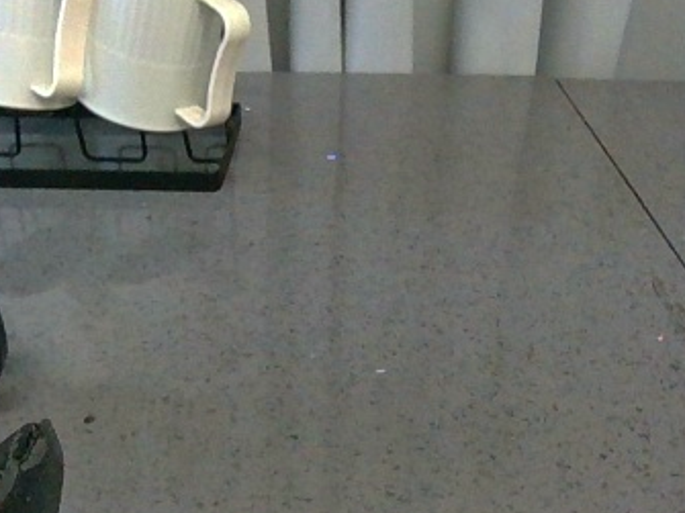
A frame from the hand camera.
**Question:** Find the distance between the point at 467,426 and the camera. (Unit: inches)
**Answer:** 13.3in

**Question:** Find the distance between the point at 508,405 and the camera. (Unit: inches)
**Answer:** 13.8in

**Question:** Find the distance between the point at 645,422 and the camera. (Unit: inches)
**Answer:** 13.6in

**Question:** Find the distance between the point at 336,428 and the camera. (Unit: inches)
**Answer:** 13.2in

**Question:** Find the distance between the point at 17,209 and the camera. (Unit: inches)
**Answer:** 19.6in

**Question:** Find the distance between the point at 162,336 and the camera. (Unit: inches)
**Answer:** 15.2in

